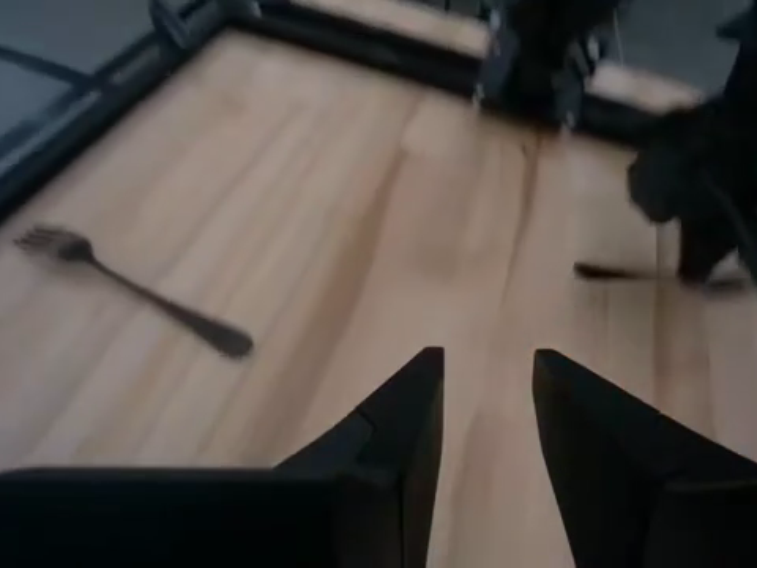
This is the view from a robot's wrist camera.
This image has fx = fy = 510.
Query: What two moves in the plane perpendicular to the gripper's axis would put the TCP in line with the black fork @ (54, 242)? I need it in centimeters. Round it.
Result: left by 31; down by 4
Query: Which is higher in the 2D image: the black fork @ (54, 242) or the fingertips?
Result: the black fork @ (54, 242)
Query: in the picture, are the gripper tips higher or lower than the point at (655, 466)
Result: higher
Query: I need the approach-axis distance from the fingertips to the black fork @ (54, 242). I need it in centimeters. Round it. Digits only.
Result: 27
